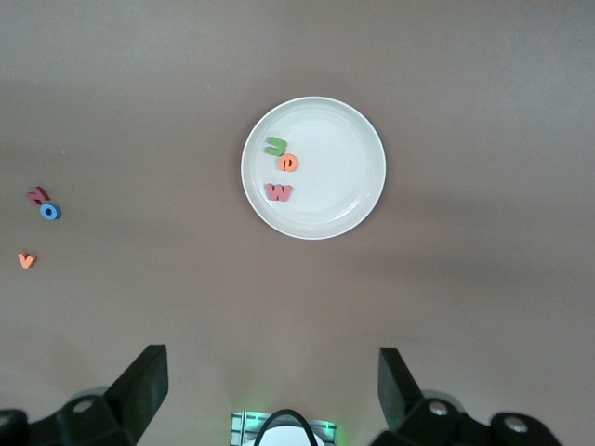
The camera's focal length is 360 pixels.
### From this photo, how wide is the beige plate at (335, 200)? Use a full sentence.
Side to side, the width of the beige plate at (335, 200) is about 200 millimetres.

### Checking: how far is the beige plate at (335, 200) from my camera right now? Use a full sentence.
The beige plate at (335, 200) has a depth from the camera of 527 millimetres.

